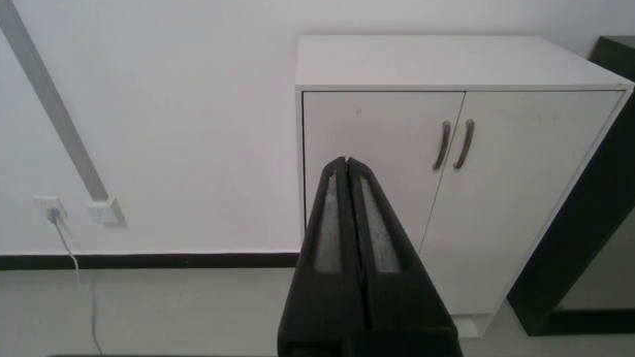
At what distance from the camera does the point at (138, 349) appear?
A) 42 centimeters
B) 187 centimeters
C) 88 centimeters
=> C
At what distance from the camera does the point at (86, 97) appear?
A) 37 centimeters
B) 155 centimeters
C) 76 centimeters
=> C
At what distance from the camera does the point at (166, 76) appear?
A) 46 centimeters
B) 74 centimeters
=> B
